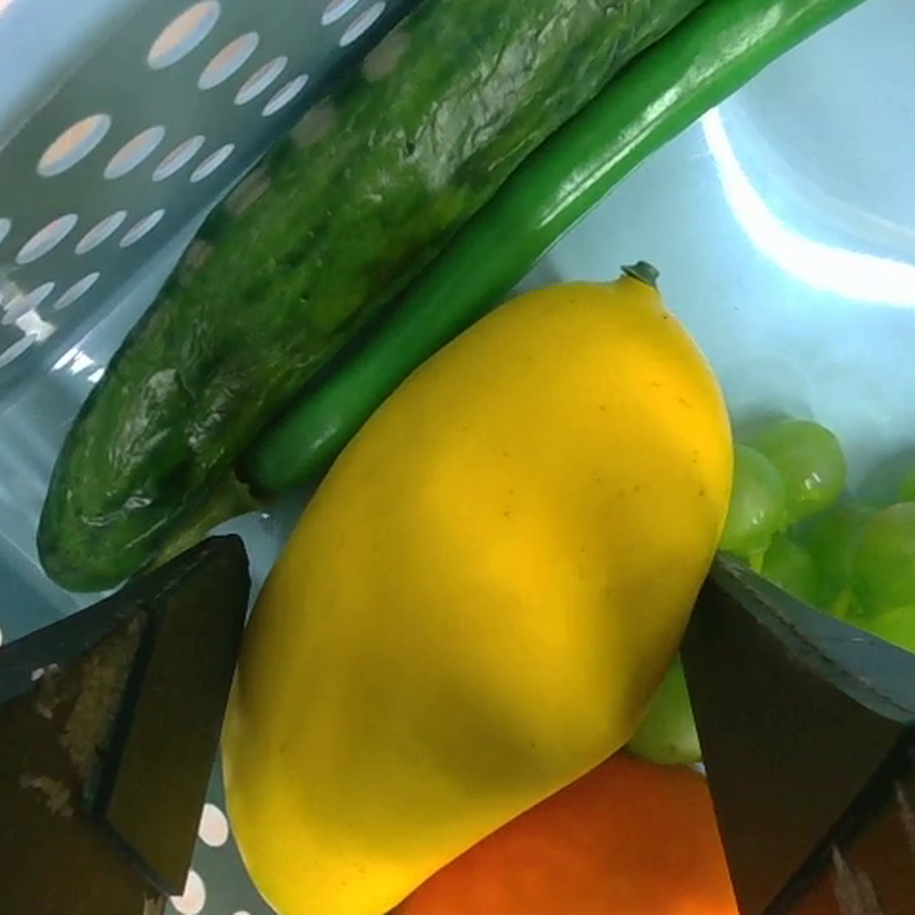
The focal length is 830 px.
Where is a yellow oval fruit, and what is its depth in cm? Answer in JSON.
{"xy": [483, 589], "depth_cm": 10.8}
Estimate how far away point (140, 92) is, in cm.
8.3
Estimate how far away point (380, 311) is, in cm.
13.3
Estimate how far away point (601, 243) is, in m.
0.149
